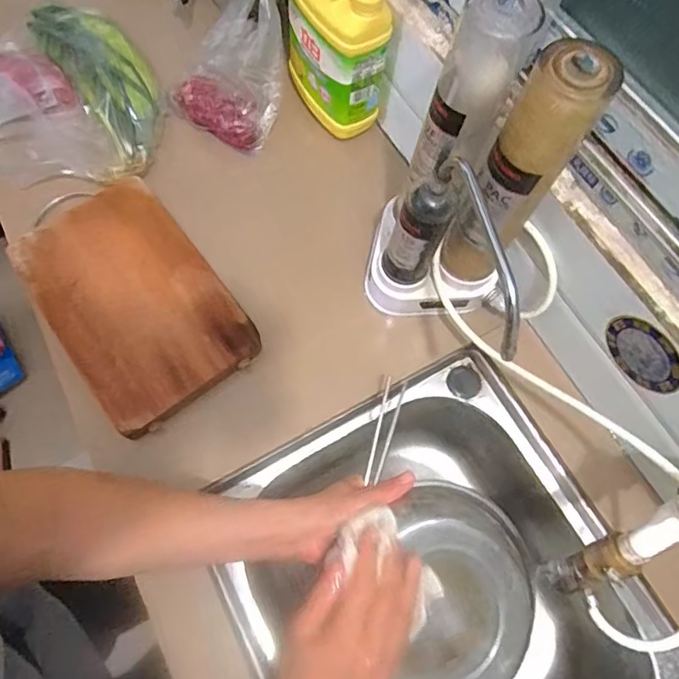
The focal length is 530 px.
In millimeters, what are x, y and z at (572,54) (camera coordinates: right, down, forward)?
(152, -187, 345)

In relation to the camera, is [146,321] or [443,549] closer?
[443,549]

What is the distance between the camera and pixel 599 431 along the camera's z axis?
0.593m

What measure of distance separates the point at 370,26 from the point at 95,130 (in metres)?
0.366

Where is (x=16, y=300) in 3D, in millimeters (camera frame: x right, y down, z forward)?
(-953, -115, 1502)

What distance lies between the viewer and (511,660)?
51.2 cm

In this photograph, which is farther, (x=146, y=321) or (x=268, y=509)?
(x=146, y=321)

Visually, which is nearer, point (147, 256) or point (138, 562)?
point (138, 562)

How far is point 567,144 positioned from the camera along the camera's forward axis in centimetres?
38.6

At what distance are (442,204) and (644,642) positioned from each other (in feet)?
1.212

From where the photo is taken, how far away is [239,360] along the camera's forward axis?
56.6 cm

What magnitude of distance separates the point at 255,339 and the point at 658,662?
0.510 meters

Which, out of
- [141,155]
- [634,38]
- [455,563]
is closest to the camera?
[634,38]

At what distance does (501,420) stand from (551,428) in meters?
0.052

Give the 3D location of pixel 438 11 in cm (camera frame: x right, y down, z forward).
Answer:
(10.1, -33.9, 53.2)

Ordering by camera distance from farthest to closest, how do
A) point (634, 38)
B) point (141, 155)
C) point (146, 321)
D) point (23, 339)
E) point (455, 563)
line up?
point (23, 339), point (141, 155), point (146, 321), point (455, 563), point (634, 38)

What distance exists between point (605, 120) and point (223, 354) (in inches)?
16.76

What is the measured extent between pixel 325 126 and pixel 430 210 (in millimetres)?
299

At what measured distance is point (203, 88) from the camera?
653 millimetres

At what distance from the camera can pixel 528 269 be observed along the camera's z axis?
23.65 inches

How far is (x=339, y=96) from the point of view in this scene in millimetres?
630

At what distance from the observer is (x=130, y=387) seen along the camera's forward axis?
0.550 meters

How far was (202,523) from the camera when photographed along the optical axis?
0.445 meters
